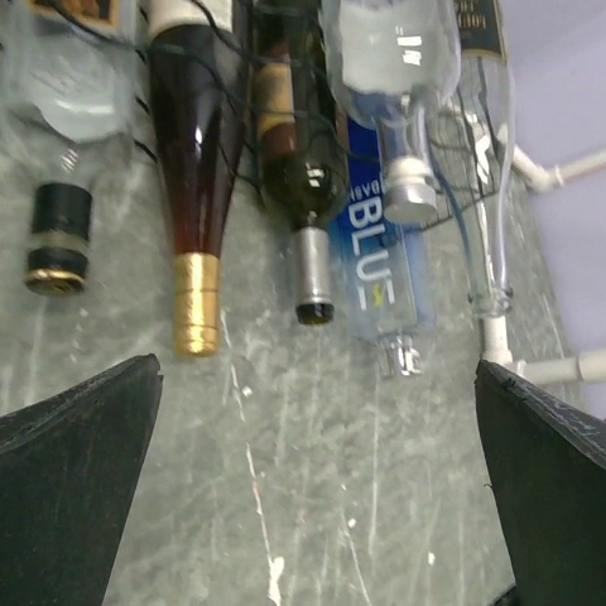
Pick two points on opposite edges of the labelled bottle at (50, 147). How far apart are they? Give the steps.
Physical size ~ 7.9 cm
Edges: (3, 146), (130, 151)
Size in the image = sqrt((130 - 3)**2 + (151 - 146)**2) = 127 px
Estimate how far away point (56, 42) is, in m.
0.287
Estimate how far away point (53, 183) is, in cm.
28.0
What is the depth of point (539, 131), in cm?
89.7
